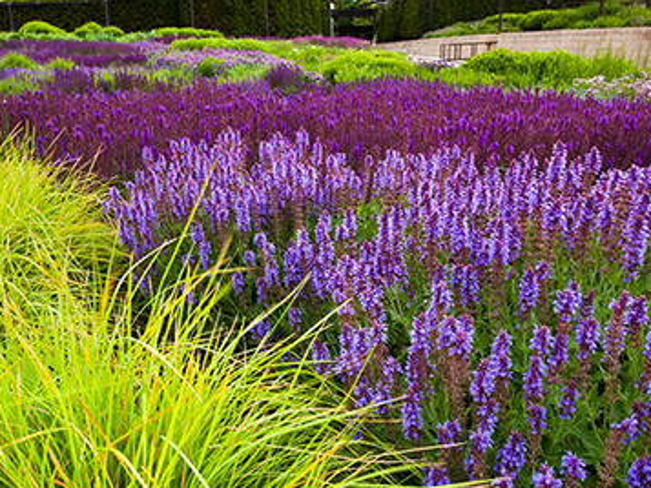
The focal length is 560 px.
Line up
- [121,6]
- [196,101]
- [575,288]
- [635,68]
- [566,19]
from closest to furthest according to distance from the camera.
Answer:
[575,288] < [196,101] < [635,68] < [566,19] < [121,6]

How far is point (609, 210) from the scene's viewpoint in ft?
7.71

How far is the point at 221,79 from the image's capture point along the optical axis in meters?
9.12

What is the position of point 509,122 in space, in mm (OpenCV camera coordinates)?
(1472, -982, 4820)

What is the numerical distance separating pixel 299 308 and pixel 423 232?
25.4 inches

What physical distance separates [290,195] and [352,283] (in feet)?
3.65

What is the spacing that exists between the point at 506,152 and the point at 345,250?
2.11 meters

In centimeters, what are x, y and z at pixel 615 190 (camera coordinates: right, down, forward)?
(123, -23, 260)

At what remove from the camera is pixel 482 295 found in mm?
2158

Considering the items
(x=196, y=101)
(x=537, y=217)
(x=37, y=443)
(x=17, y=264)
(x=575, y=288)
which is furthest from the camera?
(x=196, y=101)

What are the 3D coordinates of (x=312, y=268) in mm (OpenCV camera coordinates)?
(-58, 100, 2259)

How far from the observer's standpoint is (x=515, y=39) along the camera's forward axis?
22.8 metres

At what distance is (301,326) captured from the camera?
2346 mm

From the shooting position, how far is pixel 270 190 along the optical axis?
288cm

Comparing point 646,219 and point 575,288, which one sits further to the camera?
point 646,219

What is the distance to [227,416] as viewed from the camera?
1.56 m

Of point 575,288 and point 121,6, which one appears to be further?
point 121,6

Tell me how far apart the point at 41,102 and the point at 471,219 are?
5102 millimetres

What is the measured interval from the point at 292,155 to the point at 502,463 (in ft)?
7.52

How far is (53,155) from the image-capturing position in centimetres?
480

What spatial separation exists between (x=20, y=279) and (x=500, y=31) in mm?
26451

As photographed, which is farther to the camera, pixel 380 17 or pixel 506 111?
pixel 380 17

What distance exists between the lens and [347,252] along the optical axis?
2514 millimetres
